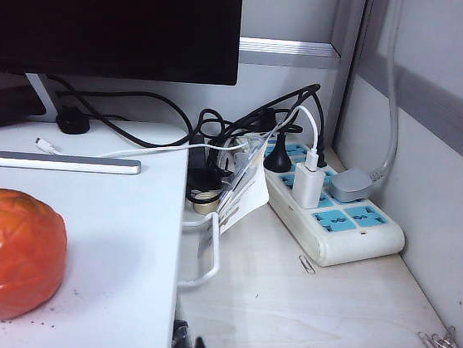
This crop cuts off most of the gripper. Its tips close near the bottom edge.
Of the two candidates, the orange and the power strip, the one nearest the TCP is the orange.
